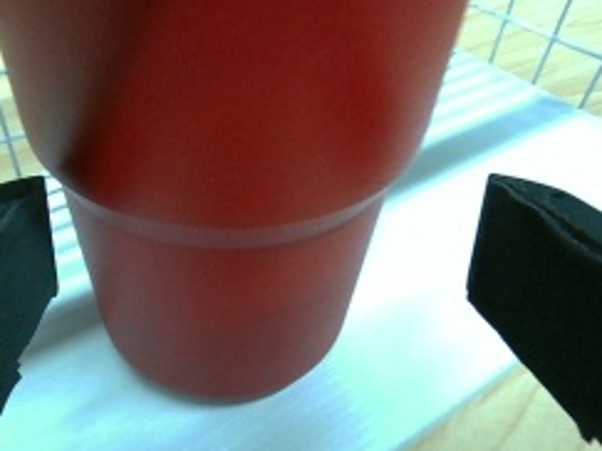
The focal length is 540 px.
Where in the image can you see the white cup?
There isn't a white cup in this view.
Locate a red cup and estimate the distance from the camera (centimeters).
[224, 147], 8.3 centimeters
